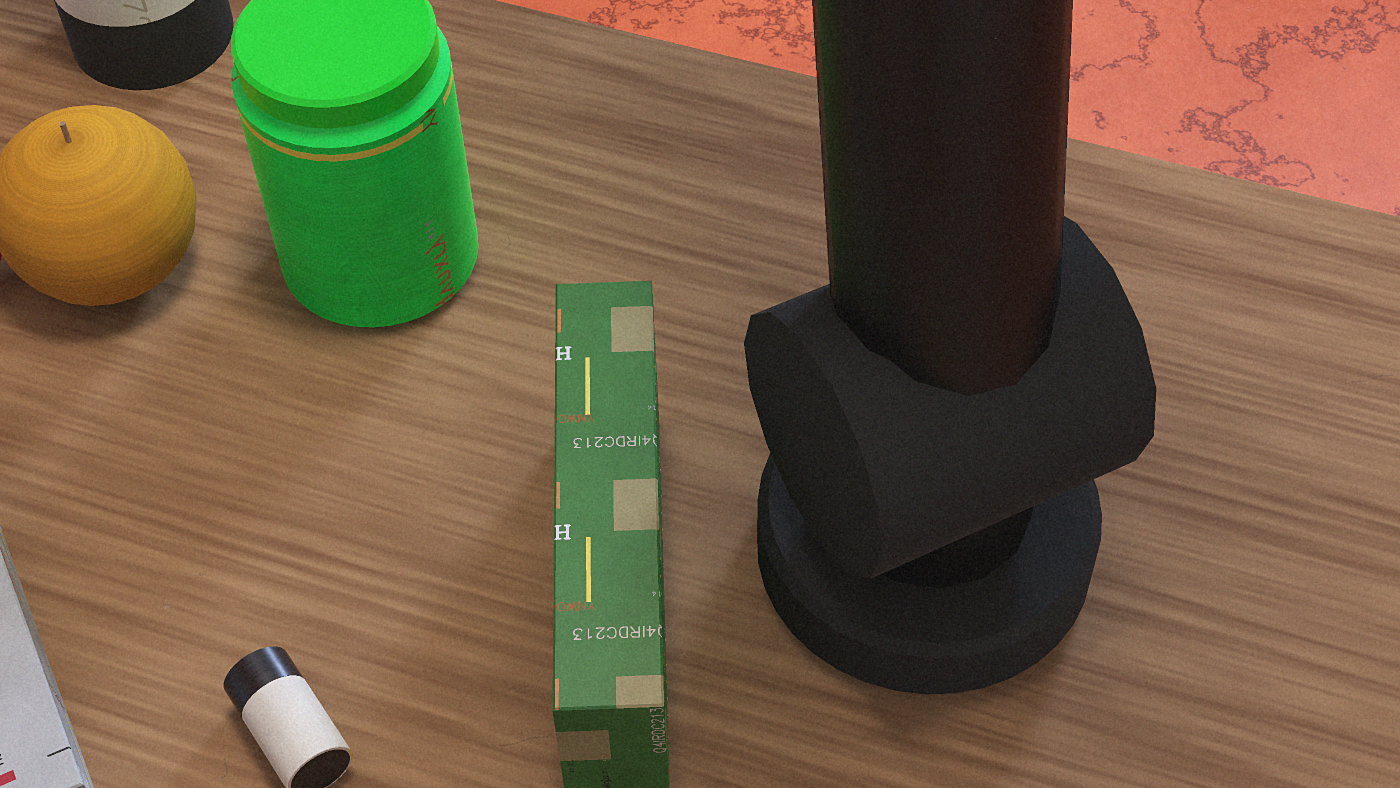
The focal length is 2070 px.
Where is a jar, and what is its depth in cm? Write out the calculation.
Position in the image: (357, 154)
Endpoints: (255, 173), (462, 141)
Span in pixels = sqrt((462 - 255)**2 + (173 - 141)**2) = 209 px
True span ~ 8.2 cm
Depth = focal length * true span / span in pixels = 2070 * 8.2 / 209 = 81.2 cm
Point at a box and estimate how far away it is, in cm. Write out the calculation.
Position in the image: (608, 541)
Endpoints: (554, 537), (662, 534)
Span in pixels = sqrt((662 - 554)**2 + (537 - 534)**2) = 108 px
True span ~ 3.7 cm
Depth = focal length * true span / span in pixels = 2070 * 3.7 / 108 = 70.9 cm
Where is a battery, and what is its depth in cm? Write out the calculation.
Position in the image: (287, 719)
Endpoints: (257, 740), (317, 701)
Span in pixels = sqrt((317 - 257)**2 + (740 - 701)**2) = 72 px
True span ~ 2.5 cm
Depth = focal length * true span / span in pixels = 2070 * 2.5 / 72 = 71.9 cm
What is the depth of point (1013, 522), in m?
0.735
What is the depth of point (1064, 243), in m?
0.690
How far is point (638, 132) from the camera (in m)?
0.934
